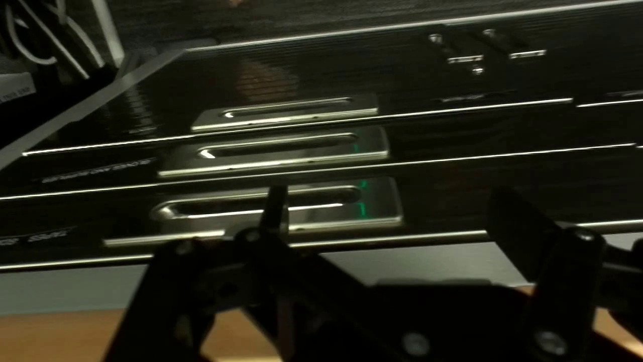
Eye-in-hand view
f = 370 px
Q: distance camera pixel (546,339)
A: 6.8 cm
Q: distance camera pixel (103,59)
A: 97.1 cm
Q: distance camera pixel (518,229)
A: 13.8 cm
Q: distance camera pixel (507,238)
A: 14.6 cm
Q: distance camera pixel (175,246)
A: 10.3 cm
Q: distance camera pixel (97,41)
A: 95.2 cm
